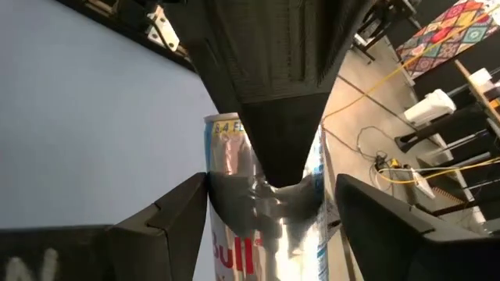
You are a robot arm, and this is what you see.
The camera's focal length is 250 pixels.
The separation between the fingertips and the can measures 2 cm.
